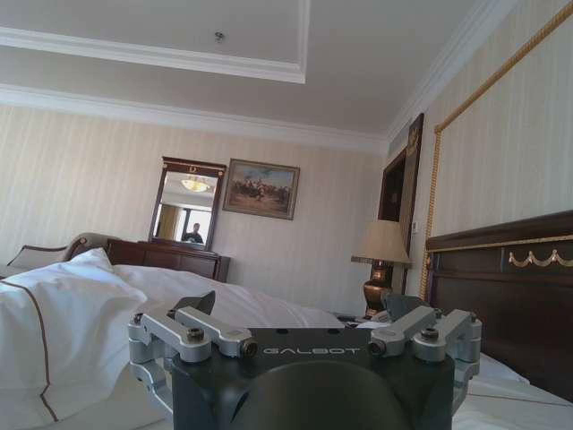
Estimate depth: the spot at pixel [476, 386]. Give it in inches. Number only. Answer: 34.2
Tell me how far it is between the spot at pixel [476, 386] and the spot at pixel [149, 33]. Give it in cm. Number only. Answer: 321.1
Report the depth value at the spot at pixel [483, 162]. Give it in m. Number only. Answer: 1.710
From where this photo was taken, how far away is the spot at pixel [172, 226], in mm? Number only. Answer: 3882
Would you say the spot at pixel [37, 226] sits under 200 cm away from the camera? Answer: Nope
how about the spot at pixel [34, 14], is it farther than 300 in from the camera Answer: Nope
